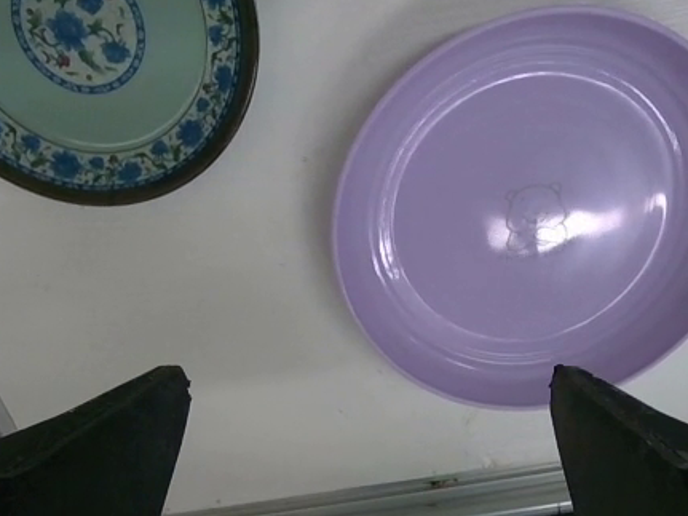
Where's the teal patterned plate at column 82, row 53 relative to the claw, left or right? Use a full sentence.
Horizontally, the teal patterned plate at column 82, row 53 is offset from the gripper to the left.

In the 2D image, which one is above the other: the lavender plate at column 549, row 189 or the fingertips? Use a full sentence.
The lavender plate at column 549, row 189 appears above the fingertips in the 2D image.

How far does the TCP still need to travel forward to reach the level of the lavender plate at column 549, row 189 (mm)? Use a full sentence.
Ignoring sideways offset, the lavender plate at column 549, row 189 is ahead of the fingertips along the tool axis by 153 mm.

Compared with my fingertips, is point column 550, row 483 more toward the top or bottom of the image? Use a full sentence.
Point column 550, row 483 is closer to the bottom edge than the fingertips.

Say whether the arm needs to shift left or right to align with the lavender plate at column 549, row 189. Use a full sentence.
To center on the lavender plate at column 549, row 189, the arm must translate right.

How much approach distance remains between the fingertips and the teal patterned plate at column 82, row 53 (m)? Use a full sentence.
Counting only the direction the gripper points, the teal patterned plate at column 82, row 53 is ahead of the jaw tips by 0.169 m.

